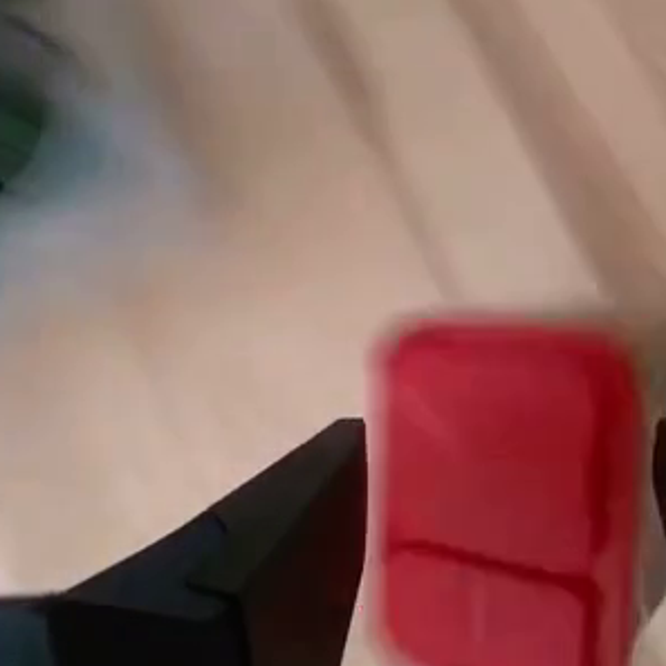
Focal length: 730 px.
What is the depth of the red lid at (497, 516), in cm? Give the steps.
True size ≈ 4.3 cm
Endpoints: (384, 510), (634, 524)
Size in pixels = sqrt((634 - 384)^2 + (524 - 510)^2) = 250 px
Depth = focal length * true size / size in pixels = 730 * 4.3 / 250 = 12.6 cm
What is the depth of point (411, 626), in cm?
12.7
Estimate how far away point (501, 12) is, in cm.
25.0
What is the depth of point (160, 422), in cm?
25.3
